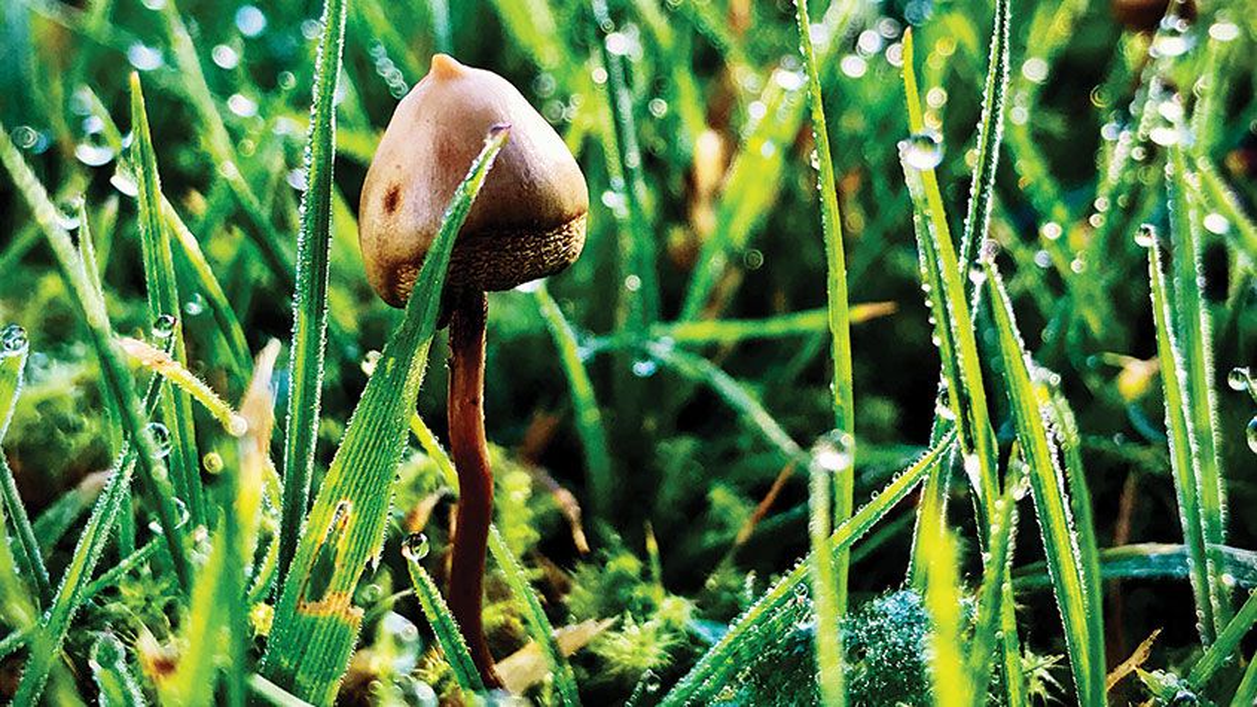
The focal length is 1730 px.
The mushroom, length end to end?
~4 cm
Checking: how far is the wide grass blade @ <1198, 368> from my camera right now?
~13 cm
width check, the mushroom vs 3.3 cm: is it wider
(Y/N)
N
